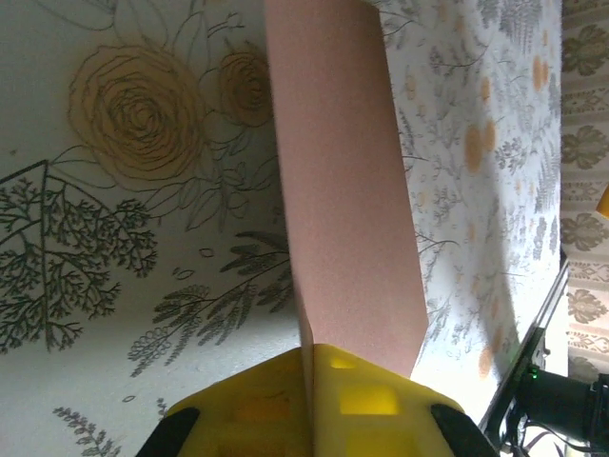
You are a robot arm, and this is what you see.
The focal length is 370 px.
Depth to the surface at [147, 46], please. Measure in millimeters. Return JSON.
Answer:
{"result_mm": 107}
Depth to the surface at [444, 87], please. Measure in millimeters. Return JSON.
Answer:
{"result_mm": 251}
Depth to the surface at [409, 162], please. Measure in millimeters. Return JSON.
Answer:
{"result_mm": 221}
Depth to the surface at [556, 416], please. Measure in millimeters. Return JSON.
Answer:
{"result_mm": 391}
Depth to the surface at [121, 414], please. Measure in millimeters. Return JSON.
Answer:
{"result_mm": 108}
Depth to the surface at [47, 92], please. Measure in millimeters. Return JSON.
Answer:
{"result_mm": 90}
